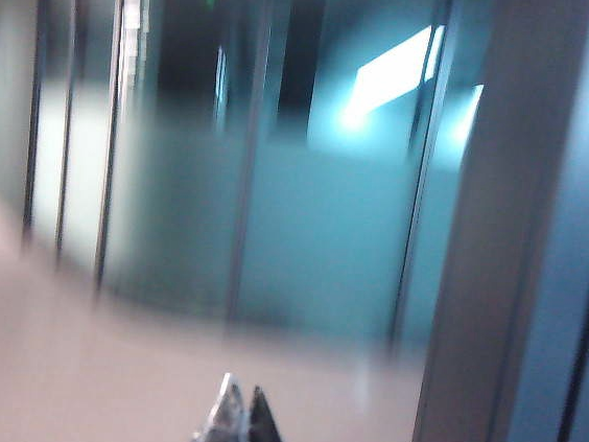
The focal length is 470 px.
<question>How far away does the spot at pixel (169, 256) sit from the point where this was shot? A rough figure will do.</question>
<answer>9 feet</answer>
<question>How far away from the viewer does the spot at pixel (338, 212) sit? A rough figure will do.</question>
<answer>8 feet</answer>
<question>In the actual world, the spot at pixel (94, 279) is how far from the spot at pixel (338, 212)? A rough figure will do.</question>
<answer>5 feet</answer>
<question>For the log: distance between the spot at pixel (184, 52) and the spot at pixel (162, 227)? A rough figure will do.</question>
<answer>3 feet</answer>
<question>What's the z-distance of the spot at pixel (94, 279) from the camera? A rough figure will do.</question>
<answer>10 feet</answer>
